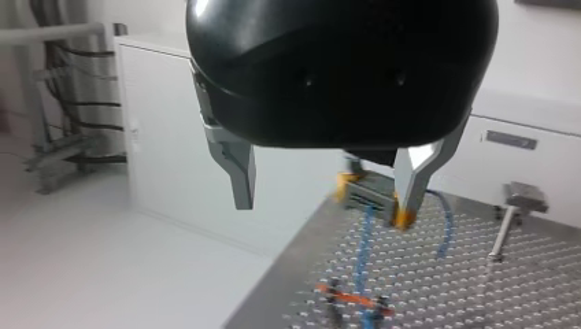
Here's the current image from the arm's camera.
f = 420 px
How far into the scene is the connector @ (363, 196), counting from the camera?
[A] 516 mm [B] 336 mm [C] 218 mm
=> B
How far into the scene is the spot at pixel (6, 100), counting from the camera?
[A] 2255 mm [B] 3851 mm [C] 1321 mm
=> A
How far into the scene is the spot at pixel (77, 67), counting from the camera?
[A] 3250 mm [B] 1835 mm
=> B
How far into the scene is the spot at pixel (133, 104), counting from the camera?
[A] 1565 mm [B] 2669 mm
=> A
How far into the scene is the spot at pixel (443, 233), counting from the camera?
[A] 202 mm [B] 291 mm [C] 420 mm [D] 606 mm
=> D
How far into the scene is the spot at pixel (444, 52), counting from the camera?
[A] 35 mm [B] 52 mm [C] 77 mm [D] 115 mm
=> C
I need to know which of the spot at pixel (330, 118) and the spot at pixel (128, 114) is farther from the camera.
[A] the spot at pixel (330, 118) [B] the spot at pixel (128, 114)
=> B
